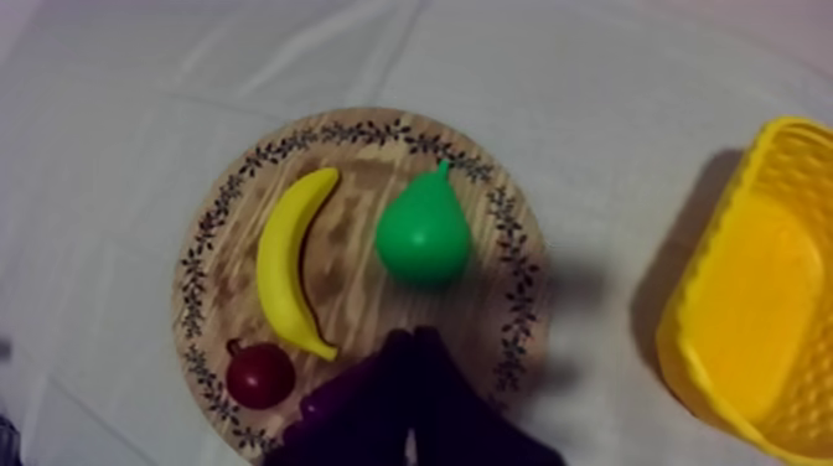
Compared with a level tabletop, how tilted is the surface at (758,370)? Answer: Approx. 0 deg.
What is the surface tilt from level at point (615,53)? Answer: Approx. 0 deg.
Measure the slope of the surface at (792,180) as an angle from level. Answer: Approx. 82 deg.
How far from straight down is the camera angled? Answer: Approx. 18 deg.
